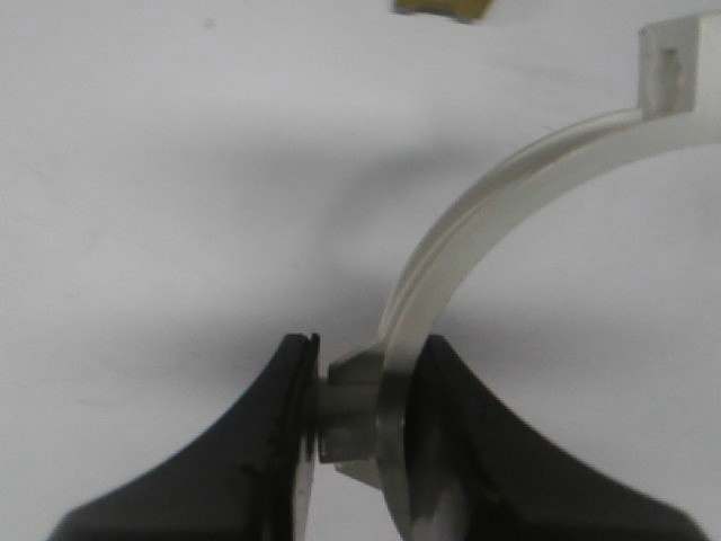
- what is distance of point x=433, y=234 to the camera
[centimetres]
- I'd say 12.1 centimetres.
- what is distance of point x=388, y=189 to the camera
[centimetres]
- I'd say 21.6 centimetres.
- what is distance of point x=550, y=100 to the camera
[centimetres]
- I'd say 22.1 centimetres.
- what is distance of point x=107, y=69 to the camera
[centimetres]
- I'd say 20.2 centimetres.
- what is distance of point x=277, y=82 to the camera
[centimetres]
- I'd say 20.9 centimetres.
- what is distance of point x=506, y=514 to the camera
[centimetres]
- I'd say 6.1 centimetres.
